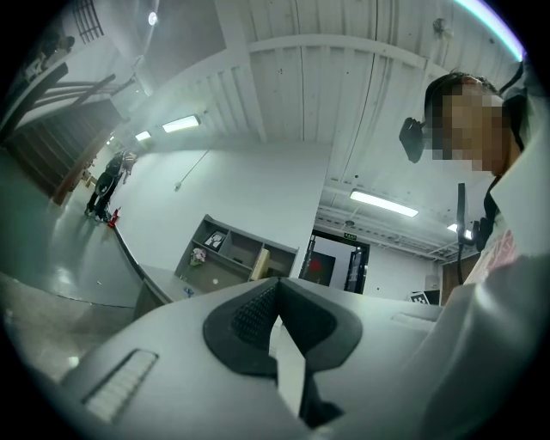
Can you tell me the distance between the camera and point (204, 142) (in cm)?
221.9

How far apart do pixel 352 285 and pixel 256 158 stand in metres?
3.95

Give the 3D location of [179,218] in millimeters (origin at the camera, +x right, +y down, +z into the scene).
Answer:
(-1199, 38, 1368)

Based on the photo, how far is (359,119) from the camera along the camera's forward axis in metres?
1.21

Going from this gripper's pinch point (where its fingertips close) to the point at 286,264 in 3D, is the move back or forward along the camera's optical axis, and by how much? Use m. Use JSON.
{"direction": "forward", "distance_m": 0.879}

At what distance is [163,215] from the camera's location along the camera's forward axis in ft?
4.72

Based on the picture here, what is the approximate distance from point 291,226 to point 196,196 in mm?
1264

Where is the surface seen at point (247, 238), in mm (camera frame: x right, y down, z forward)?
(-242, 185, 1021)

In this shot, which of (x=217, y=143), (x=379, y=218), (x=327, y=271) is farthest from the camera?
(x=327, y=271)

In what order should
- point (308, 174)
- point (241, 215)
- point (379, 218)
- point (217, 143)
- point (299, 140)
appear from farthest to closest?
point (379, 218), point (217, 143), point (299, 140), point (308, 174), point (241, 215)

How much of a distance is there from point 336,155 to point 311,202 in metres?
1.12

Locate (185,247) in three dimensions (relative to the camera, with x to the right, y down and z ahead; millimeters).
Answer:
(-962, 339, 1172)

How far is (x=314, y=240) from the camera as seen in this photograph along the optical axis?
397.0cm

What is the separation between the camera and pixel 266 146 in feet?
5.93

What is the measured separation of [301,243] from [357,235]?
9.470 ft

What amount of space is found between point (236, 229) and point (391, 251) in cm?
432.0

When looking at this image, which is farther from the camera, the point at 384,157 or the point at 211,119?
the point at 211,119

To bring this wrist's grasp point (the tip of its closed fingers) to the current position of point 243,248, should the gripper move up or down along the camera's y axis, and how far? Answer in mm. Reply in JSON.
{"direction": "down", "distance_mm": 234}

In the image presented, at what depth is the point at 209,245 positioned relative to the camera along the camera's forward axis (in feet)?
3.37

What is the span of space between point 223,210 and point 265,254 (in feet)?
2.38

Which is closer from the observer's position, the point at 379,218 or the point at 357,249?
the point at 379,218

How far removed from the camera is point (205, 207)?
1.38 m

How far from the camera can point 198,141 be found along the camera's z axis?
2.30 metres

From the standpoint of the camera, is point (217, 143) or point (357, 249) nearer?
point (217, 143)

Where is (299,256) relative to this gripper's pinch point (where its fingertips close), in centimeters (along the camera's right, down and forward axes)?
(17.3, 27.8, 90.2)

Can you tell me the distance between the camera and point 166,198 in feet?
5.19

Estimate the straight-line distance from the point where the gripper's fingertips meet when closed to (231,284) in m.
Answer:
1.05
